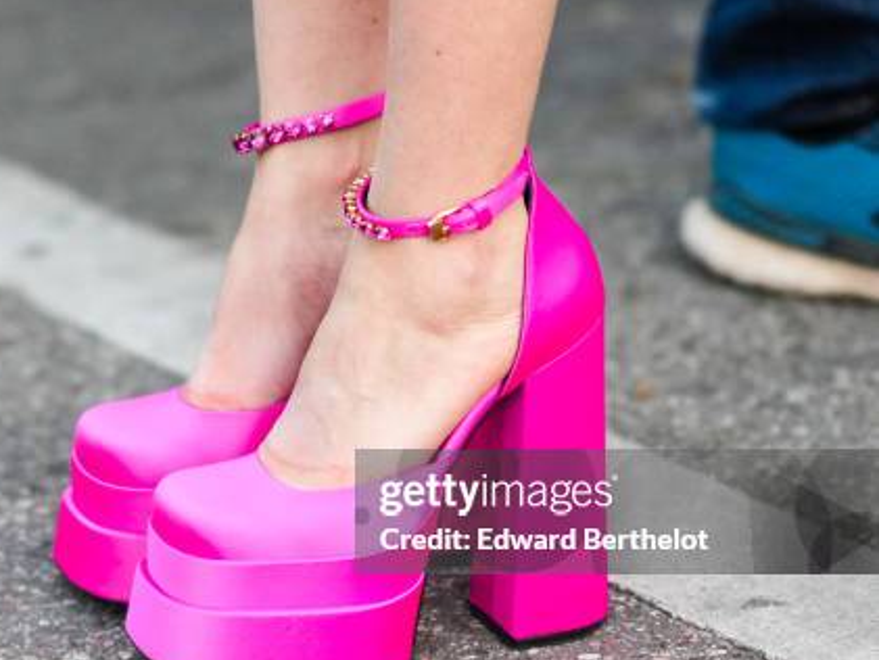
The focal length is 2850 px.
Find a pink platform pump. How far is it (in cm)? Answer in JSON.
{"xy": [301, 546], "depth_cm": 130.1}
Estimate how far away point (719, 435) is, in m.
1.566
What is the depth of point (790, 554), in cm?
144.2
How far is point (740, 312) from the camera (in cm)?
174.4
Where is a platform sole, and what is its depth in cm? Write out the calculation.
Location: (274, 640)
Endpoints: (128, 631), (412, 646)
Size in the image = sqrt((412 - 128)^2 + (646 - 631)^2) = 284 px
Actual size ≈ 13.0 cm
Distance from the camera = focal length * actual size / size in the image = 2850 * 13.0 / 284 = 130.5 cm
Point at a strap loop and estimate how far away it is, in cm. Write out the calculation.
Location: (439, 220)
Endpoints: (347, 222), (523, 193)
Size in the image = sqrt((523 - 347)^2 + (222 - 193)^2) = 178 px
Actual size ≈ 8.1 cm
Distance from the camera = focal length * actual size / size in the image = 2850 * 8.1 / 178 = 129.7 cm
